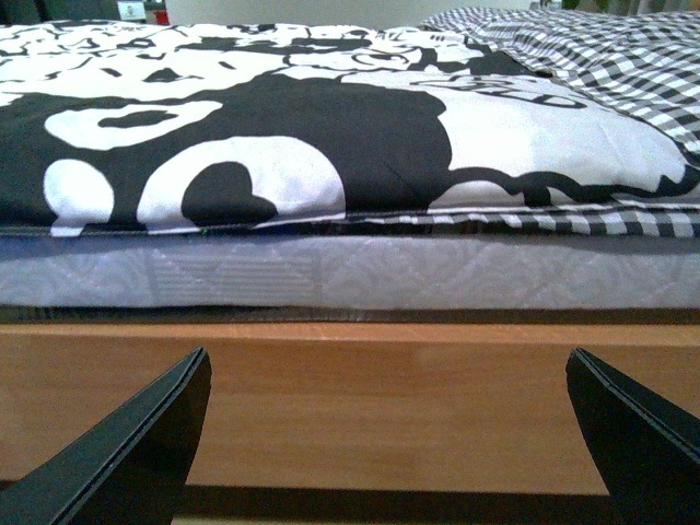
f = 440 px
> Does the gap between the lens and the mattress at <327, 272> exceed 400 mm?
No
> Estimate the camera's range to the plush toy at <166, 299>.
Not visible
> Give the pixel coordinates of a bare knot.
Bare knot not visible
